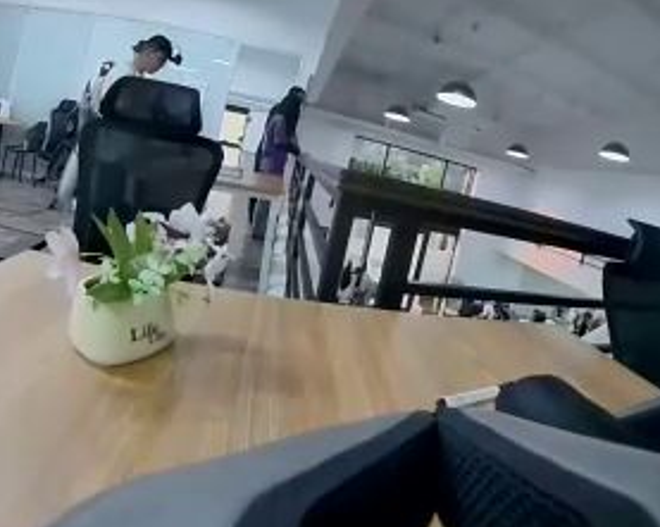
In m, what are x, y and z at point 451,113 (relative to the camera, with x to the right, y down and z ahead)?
(2.163, -2.827, 6.076)

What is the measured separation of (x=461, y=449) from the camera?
3.36 inches

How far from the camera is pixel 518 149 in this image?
240.16 inches

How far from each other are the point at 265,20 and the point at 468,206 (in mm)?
4694

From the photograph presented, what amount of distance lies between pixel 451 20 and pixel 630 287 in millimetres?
4591

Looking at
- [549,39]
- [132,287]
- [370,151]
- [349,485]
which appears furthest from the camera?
[370,151]

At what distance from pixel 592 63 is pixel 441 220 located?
496.4 centimetres

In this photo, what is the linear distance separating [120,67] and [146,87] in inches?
156.66

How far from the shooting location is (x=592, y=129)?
4.95m

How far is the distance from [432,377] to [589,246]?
72.2 cm

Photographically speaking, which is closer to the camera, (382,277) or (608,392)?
(608,392)

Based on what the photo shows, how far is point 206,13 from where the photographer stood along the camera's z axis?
4.13 m

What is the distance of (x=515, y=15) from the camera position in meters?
3.32

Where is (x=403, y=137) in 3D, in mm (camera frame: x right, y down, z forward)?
(1388, -2519, 6776)

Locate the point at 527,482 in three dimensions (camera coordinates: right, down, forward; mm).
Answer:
(36, 45, 58)

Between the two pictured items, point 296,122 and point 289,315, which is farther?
point 296,122

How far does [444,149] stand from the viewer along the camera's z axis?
6.71m

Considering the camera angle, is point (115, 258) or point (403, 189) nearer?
point (115, 258)

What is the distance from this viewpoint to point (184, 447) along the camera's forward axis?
0.32 m

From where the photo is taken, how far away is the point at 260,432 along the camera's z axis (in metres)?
0.36

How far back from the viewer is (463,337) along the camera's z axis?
66.1 centimetres

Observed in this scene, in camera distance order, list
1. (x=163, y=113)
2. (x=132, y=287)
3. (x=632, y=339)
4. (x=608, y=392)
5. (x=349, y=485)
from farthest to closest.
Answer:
1. (x=163, y=113)
2. (x=632, y=339)
3. (x=608, y=392)
4. (x=132, y=287)
5. (x=349, y=485)

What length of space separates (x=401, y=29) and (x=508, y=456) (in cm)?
562.7
